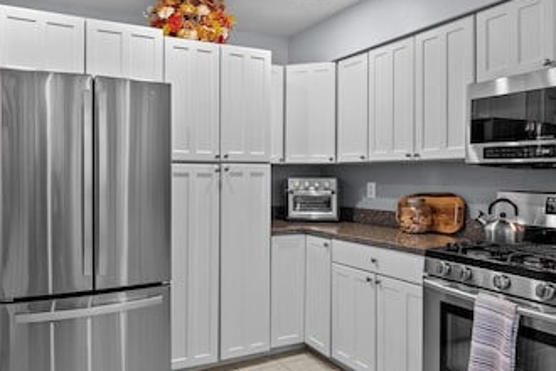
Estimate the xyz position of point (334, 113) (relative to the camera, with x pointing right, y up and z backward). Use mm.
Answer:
(402, 547, -3583)

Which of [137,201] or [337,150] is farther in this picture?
[337,150]

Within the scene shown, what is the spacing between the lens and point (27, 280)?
2.13 meters

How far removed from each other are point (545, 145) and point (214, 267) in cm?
190

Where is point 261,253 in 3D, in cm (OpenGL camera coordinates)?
(-13, -46, -317)

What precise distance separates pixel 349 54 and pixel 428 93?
0.85 meters

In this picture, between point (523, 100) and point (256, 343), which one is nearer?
point (523, 100)

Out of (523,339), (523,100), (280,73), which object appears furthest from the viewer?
(280,73)

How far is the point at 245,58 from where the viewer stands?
309 cm

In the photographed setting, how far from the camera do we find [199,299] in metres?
2.92

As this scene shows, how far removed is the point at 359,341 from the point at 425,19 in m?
2.01

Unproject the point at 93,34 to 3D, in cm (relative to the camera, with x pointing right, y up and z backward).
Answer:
(-105, 85, -249)

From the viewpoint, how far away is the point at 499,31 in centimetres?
256

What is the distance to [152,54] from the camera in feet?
8.89

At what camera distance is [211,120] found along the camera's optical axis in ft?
9.69

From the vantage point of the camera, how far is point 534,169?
2688mm

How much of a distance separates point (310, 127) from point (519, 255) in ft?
5.99

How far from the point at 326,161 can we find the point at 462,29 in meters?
1.29

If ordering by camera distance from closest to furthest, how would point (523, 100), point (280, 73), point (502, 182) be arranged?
point (523, 100), point (502, 182), point (280, 73)

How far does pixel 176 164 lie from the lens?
2.83 meters

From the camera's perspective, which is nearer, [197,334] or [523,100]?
[523,100]

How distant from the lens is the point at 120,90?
7.71 feet

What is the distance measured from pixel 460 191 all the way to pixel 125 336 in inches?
87.7
